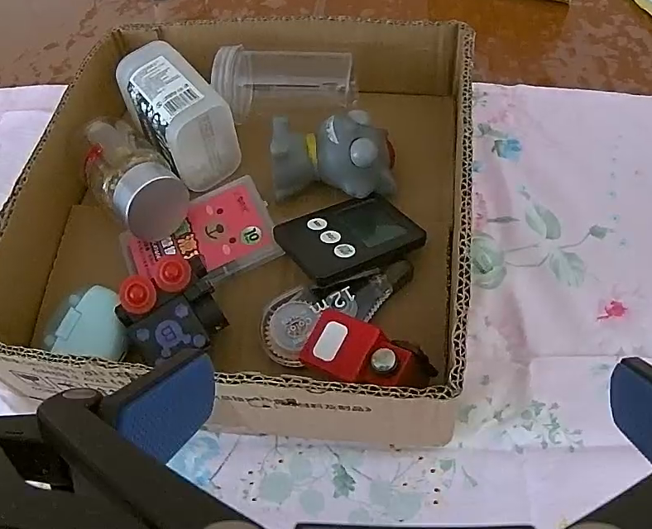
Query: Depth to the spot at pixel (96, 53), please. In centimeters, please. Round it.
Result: 38 centimeters.
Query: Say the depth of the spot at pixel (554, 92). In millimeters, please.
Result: 416 millimeters.
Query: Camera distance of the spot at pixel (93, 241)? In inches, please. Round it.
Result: 14 inches.
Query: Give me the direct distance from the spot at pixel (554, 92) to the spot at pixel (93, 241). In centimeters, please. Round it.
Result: 33 centimeters.
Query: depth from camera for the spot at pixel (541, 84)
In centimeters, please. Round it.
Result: 43 centimeters.
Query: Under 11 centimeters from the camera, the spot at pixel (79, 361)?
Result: No.
